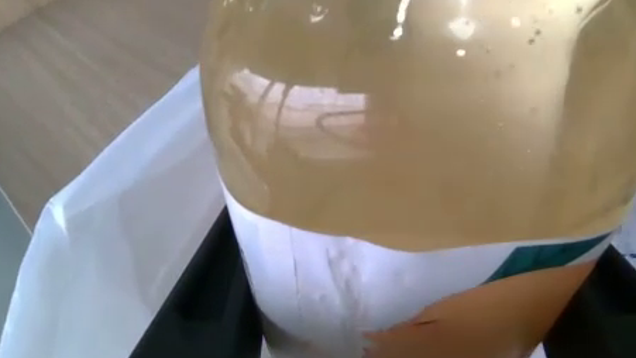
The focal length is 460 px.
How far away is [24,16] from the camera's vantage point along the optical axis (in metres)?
0.56

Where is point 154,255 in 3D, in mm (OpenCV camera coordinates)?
(-80, 38, 230)

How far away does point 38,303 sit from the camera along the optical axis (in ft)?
0.62

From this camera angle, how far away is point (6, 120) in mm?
435

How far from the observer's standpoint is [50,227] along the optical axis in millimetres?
197

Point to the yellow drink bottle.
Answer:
(436,161)

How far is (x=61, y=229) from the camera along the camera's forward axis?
19.9cm

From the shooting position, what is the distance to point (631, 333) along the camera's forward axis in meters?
0.07

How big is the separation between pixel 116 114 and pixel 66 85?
0.09 metres

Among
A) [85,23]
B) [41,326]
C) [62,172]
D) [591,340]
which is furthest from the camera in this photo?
[85,23]

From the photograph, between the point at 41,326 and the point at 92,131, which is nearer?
the point at 41,326

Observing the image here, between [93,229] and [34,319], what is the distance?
0.04 m

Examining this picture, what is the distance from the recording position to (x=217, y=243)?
0.10 meters

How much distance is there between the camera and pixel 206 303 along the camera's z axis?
0.09 metres

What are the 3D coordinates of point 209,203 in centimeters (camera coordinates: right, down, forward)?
(-5.7, 1.3, 24.7)

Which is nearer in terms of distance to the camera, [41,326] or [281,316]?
[281,316]

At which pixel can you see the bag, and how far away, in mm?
(112, 260), 216 mm

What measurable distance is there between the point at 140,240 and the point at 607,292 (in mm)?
199

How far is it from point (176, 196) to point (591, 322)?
195 millimetres
